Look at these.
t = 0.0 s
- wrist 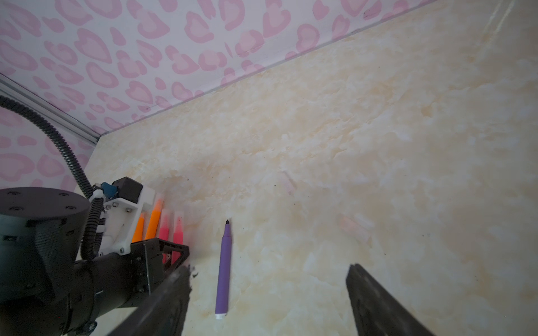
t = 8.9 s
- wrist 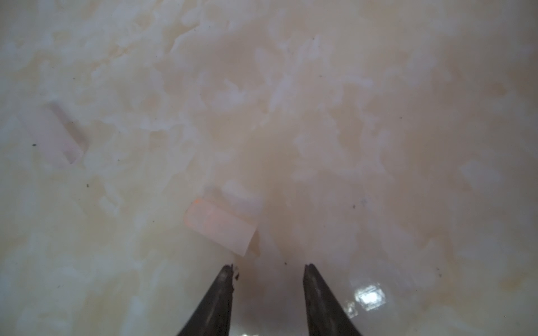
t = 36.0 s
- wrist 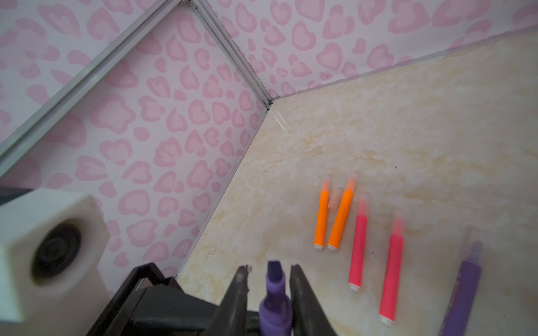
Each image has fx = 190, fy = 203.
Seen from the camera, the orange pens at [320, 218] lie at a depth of 13 inches.
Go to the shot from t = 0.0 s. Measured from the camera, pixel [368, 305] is 3 inches away.
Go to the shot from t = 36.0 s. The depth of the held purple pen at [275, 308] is 3 inches.
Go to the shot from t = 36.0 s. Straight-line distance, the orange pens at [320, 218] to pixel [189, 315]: 11 inches.
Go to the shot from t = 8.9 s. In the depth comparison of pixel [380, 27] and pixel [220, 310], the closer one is pixel [220, 310].
